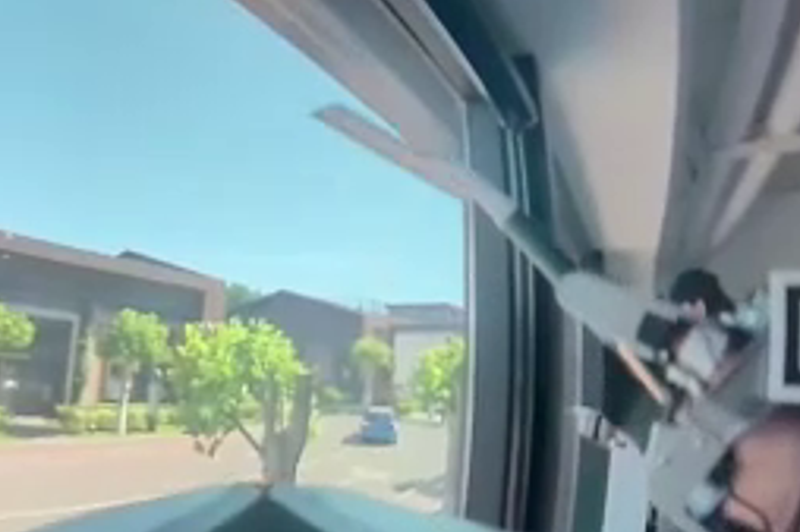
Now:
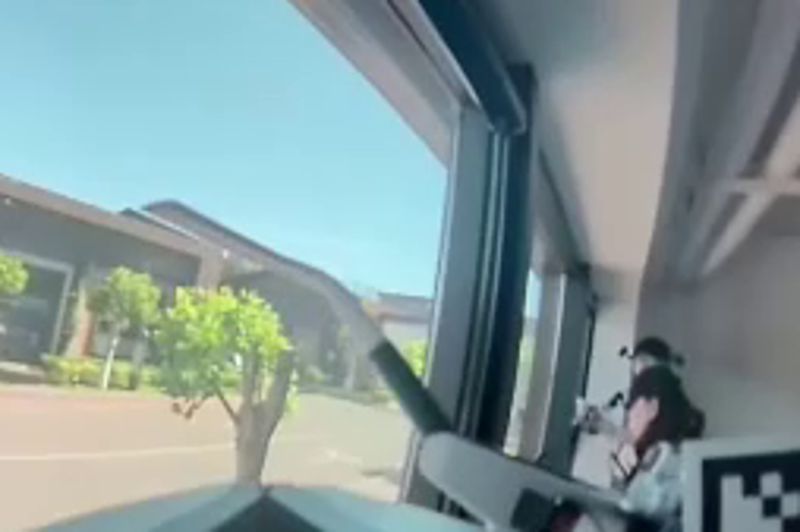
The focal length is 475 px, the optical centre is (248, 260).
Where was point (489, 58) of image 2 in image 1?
[496, 49]
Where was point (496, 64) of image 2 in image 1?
[502, 56]
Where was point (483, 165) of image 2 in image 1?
[499, 161]
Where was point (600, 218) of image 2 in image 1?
[609, 204]
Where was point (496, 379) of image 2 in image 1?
[545, 377]
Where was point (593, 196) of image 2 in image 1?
[602, 182]
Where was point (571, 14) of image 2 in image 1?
out of view
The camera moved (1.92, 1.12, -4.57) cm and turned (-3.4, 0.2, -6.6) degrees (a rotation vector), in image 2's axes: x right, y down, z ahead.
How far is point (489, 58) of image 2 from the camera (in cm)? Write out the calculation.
Same point in image 1: (496, 49)
Lens distortion: too large to triangulate
Estimated depth ~ 55.1 cm
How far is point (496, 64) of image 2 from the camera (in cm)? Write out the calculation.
Same point in image 1: (502, 56)
Lens distortion: too large to triangulate
Estimated depth ~ 56.8 cm
